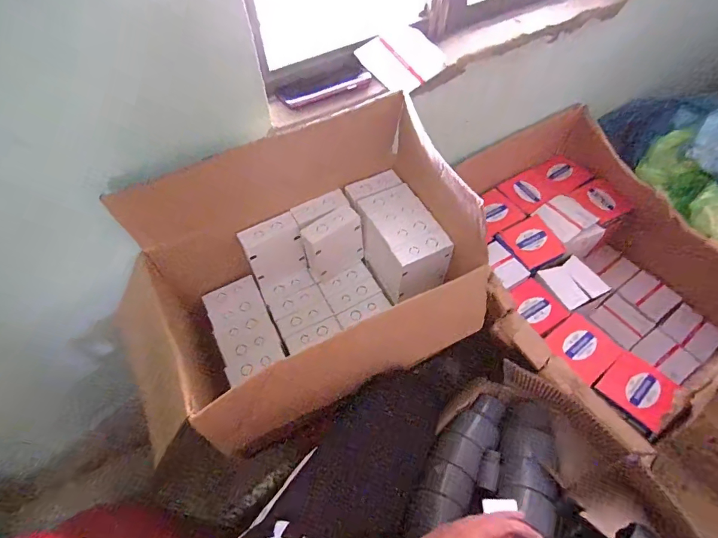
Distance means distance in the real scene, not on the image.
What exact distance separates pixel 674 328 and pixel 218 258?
112.1cm

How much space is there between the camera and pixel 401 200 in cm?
76.0

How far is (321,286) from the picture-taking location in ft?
2.660

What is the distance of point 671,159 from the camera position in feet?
3.289

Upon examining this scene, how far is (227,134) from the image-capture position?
0.730m

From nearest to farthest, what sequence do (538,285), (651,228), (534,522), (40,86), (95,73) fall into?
(40,86) → (95,73) → (534,522) → (538,285) → (651,228)

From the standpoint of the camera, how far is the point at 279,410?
0.572 m

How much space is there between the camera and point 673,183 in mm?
991

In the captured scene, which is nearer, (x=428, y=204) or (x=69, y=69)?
(x=69, y=69)

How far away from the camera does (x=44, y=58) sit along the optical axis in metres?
0.419

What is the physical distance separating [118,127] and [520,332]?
71.9cm

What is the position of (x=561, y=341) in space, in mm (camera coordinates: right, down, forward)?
(418, 149, 848)

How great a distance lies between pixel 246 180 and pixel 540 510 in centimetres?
75.3

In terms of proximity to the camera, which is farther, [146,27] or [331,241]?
[331,241]

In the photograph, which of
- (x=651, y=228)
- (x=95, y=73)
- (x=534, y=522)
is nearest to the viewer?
(x=95, y=73)

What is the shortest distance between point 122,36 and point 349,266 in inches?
20.18

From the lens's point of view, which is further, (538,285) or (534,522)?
(538,285)

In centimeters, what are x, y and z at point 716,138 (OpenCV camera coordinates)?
(79.7, -29.2, 91.2)

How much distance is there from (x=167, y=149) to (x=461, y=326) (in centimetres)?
54.4

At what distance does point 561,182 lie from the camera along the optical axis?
1.142 m

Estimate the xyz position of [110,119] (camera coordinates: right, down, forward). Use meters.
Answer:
(-0.322, -0.195, 0.536)

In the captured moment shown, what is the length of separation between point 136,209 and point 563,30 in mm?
885

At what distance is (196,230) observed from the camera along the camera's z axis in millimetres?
734
